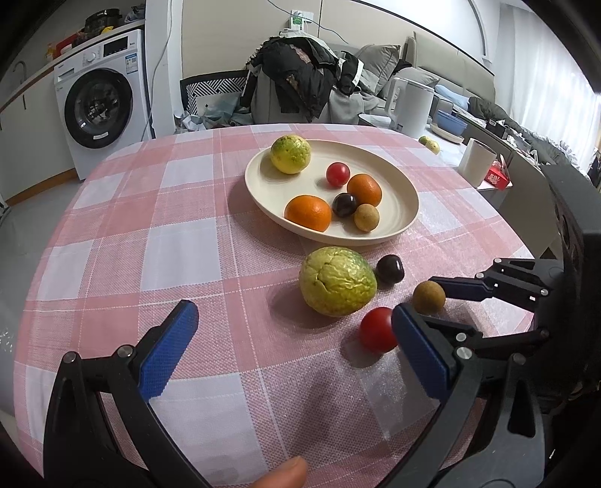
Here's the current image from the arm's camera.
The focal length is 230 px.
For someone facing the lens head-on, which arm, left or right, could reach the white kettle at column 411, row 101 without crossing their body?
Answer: left
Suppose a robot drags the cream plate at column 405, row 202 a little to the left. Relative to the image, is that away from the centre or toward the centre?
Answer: toward the centre
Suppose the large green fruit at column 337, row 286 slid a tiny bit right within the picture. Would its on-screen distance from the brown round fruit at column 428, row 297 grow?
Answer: no
